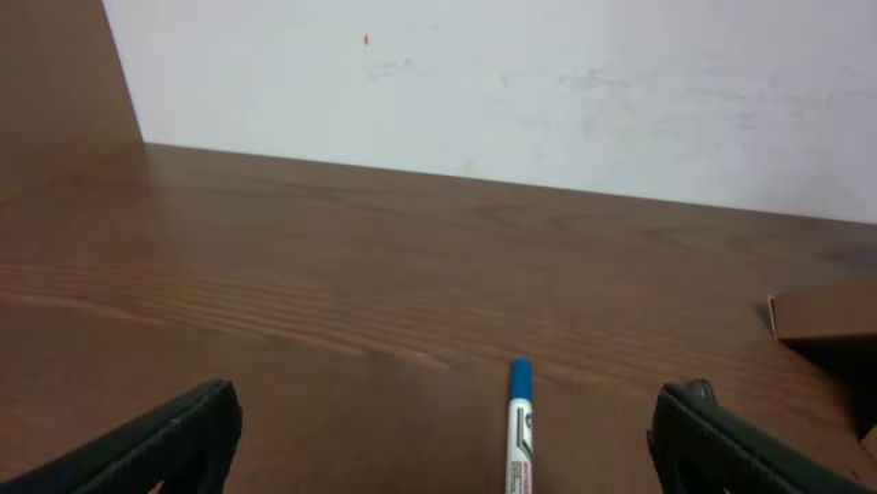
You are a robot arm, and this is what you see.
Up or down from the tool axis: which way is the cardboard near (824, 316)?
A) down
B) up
A)
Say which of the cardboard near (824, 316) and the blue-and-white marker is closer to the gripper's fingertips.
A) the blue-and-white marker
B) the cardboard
A)
